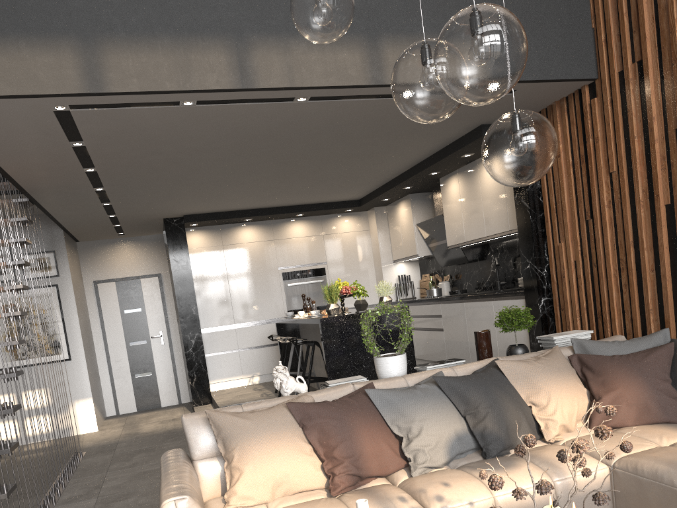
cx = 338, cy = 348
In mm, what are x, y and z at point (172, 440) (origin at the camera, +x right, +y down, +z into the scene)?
(-1852, 1024, 6446)

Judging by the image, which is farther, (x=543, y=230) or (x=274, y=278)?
(x=274, y=278)

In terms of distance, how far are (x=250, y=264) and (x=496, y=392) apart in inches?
223

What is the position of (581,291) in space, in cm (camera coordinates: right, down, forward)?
(198, -46, 473)

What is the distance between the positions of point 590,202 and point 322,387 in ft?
8.51

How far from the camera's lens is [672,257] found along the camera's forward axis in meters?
3.88

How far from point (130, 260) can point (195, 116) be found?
541 centimetres

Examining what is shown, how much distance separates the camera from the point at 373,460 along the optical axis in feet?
9.61

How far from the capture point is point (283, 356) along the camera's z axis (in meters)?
7.49

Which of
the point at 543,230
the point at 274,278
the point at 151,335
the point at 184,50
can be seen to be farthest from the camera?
the point at 151,335

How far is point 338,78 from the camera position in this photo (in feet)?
12.0

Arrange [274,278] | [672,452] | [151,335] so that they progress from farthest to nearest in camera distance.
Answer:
[151,335] > [274,278] > [672,452]

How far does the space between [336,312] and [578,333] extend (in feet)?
7.36

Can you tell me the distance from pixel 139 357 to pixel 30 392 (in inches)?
70.0

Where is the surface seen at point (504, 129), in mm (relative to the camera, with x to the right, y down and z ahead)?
(514, -679, 1794)

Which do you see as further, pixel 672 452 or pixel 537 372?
pixel 537 372

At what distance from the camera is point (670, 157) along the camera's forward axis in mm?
3748

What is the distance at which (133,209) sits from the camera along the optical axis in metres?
6.70

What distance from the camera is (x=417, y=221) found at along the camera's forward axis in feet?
25.3

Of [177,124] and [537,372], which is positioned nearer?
[537,372]

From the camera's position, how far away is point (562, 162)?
15.4 ft

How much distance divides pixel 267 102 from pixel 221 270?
452 cm

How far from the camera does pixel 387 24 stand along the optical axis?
3.74 meters
